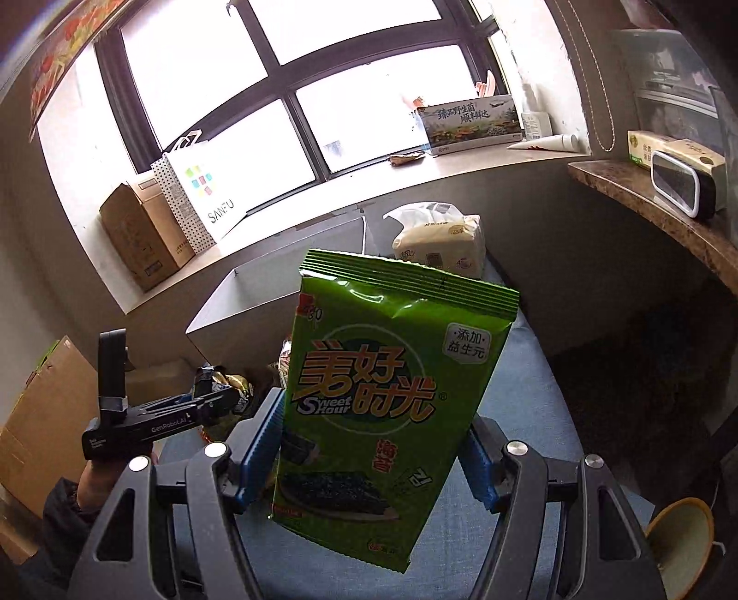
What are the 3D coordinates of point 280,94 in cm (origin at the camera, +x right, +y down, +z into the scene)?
(-31.4, -85.2, 79.0)

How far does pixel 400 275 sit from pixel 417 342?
2.4cm

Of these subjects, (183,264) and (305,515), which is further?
(183,264)

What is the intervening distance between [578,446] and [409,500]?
0.666 feet

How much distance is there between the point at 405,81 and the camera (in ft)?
2.53

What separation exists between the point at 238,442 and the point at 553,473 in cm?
10.0

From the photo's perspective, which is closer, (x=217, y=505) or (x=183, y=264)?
(x=217, y=505)

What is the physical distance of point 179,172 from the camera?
72.7 cm

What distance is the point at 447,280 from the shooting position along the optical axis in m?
0.09

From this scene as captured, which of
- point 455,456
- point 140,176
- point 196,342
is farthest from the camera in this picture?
point 140,176

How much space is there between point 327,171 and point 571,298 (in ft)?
3.15

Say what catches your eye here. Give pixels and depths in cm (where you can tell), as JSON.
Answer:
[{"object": "bowl", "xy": [683, 531]}, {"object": "white box", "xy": [258, 305]}, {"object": "green seaweed packet", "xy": [383, 406], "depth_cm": 9.3}, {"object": "tissue pack", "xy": [438, 240], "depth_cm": 40.4}, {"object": "paper bag", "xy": [203, 194], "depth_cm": 85.0}]

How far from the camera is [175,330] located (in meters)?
0.79

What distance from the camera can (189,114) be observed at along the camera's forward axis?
32.58 inches

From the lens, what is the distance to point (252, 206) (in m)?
1.12

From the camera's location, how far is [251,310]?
0.34 metres

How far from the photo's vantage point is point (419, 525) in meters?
0.09

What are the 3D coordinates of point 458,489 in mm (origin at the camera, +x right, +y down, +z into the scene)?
(82, 147, 204)
